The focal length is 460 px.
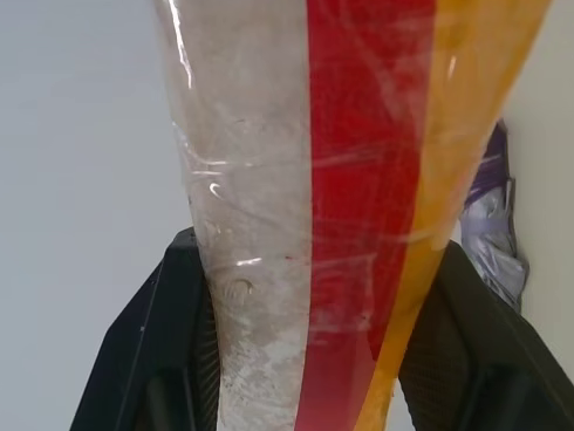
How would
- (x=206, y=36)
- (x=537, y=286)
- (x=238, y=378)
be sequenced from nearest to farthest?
1. (x=206, y=36)
2. (x=238, y=378)
3. (x=537, y=286)

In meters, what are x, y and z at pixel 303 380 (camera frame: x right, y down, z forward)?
(0.003, 0.028, 0.081)

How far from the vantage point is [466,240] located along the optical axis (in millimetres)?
466

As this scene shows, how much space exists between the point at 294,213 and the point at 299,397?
0.039 meters

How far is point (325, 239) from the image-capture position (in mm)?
64

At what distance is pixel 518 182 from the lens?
444mm

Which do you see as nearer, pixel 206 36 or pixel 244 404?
pixel 206 36

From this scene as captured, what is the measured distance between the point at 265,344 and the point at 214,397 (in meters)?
0.013

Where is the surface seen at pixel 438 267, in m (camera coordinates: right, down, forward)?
(0.022, 0.008, 0.070)

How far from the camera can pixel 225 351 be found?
0.261ft

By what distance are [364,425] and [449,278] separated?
39mm

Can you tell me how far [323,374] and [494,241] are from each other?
410 mm

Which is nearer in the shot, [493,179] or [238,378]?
[238,378]

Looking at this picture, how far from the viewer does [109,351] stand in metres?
0.063

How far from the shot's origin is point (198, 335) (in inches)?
2.56

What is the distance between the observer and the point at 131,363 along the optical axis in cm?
6.1

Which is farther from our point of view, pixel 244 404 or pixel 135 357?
pixel 244 404

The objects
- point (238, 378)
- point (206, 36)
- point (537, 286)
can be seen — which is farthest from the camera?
point (537, 286)

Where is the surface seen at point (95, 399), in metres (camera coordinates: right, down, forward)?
(-0.025, 0.024, 0.060)

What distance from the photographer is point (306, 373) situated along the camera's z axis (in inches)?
3.13

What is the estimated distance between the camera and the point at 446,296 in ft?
0.219
